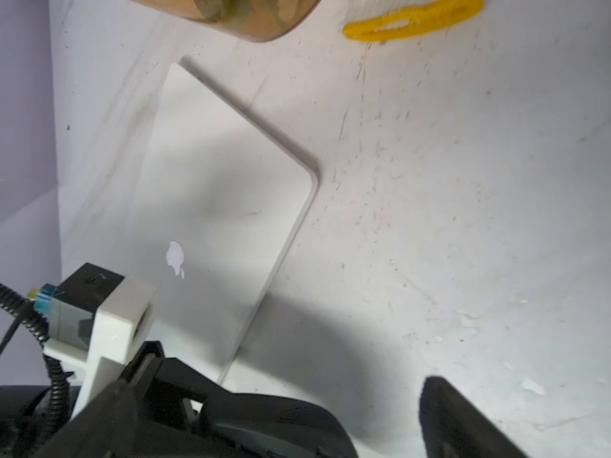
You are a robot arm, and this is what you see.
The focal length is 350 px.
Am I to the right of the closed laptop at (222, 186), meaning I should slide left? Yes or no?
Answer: yes
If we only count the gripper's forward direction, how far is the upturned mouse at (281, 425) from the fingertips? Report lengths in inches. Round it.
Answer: Around 2 in forward.
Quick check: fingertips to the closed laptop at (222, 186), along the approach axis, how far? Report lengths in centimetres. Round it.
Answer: Something like 21 cm.
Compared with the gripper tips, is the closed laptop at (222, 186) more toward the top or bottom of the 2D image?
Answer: The closed laptop at (222, 186) is nearer the top of the 2D image than the gripper tips.
